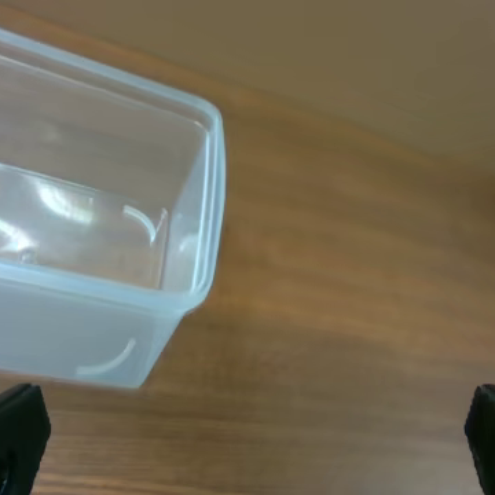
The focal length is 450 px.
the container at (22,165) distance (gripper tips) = 12.4 in
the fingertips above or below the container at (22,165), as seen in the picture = below
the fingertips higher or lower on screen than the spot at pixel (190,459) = higher
